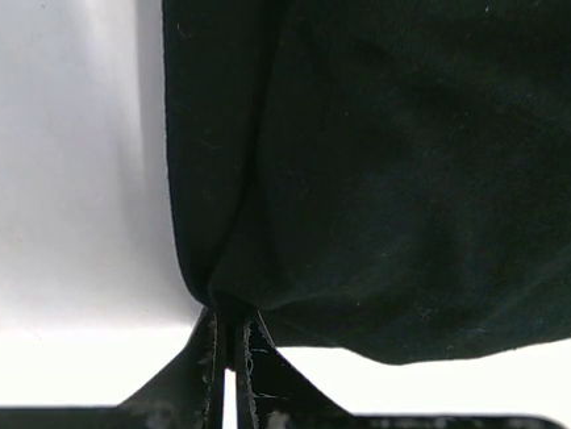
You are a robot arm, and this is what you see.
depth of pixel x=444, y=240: 13.5 cm
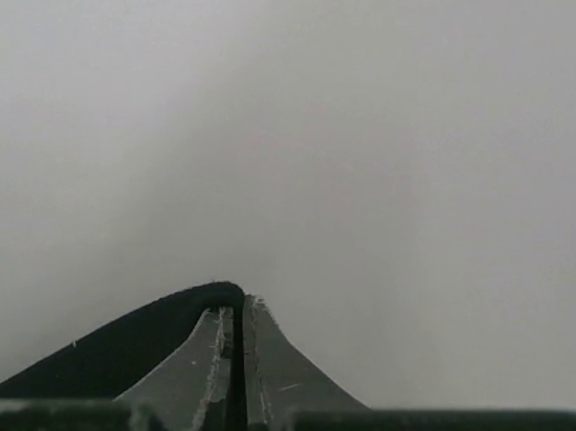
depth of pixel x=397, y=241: 28.3 cm
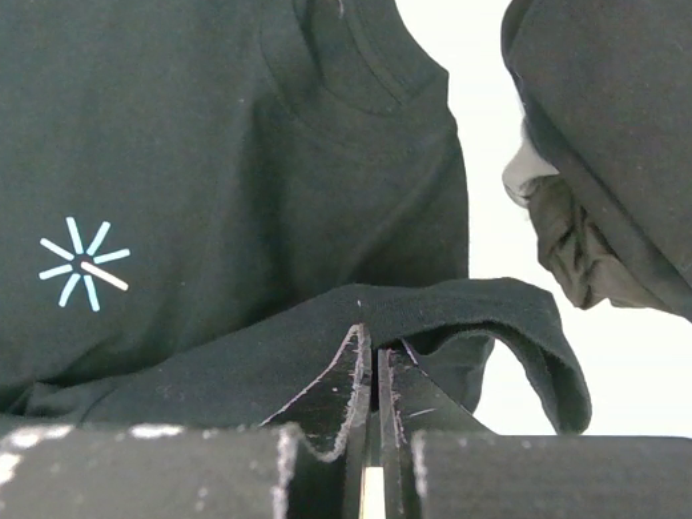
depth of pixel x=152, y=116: 29.7 cm
